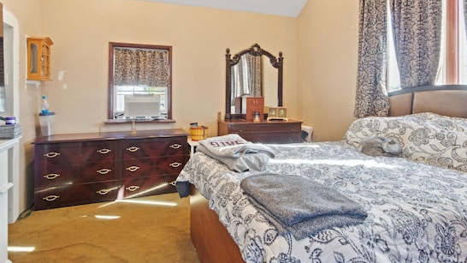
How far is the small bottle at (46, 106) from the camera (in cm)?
302.1
